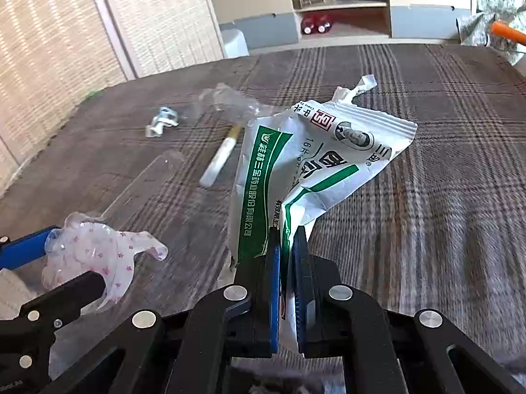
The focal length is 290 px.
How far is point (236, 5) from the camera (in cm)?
139.9
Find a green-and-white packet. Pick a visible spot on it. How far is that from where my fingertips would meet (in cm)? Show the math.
Where the fingertips would meet: at (285, 246), depth ≈ 12.9 cm
Green-and-white packet: at (305, 156), depth ≈ 11.3 cm
Forward = object depth - fingertip depth = 11.3 - 12.9 = -1.6 cm
Right of the fingertips ≈ 0.8 cm
Down from the fingertips ≈ -4.0 cm
Distance = √(forward² + right² + down²) = √((-1.6)² + 0.8² + (-4.0)²) = 4.4 cm
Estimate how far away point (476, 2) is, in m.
1.083
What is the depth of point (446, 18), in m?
1.188
